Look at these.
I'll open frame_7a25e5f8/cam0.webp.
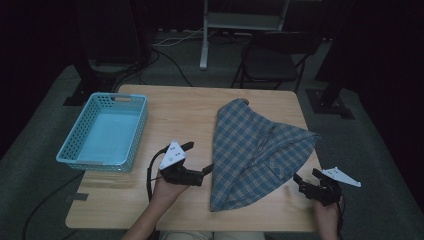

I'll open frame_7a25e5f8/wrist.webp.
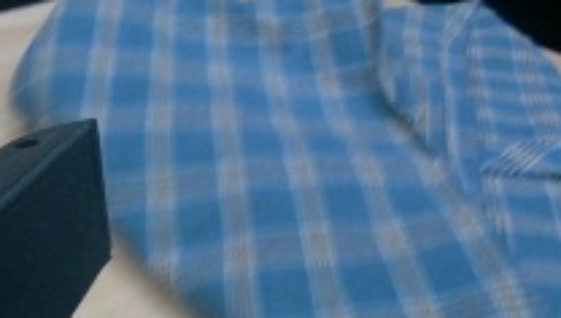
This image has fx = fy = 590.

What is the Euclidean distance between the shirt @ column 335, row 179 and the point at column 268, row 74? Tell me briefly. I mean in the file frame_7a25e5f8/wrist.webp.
Close to 104 mm.

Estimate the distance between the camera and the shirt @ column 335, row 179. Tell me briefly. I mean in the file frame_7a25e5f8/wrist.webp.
I'd say 271 mm.

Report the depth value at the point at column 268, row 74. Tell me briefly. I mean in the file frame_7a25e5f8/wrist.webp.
Depth: 349 mm.

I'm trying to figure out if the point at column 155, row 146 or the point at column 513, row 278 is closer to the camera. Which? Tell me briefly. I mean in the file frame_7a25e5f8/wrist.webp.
The point at column 513, row 278 is nearer.

